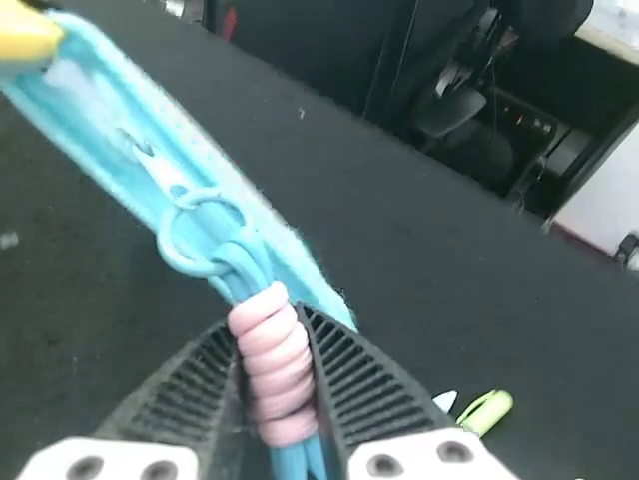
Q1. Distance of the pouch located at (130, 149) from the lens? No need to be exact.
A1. 6 inches.

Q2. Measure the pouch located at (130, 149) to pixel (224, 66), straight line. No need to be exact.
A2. 14 inches.

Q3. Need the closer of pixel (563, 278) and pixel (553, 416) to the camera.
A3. Pixel (553, 416).

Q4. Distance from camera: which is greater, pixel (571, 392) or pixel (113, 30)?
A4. Pixel (113, 30).

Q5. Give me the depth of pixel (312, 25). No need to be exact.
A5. 28 inches.

